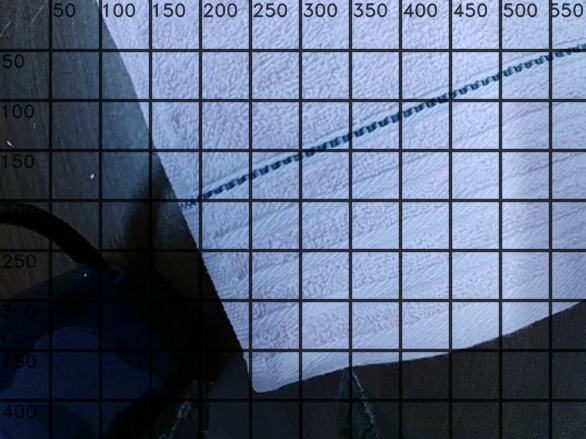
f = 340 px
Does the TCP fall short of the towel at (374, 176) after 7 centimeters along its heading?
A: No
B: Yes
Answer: A
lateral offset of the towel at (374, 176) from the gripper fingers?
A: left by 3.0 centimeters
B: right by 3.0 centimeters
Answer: B
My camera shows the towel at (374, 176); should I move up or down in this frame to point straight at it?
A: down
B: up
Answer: B
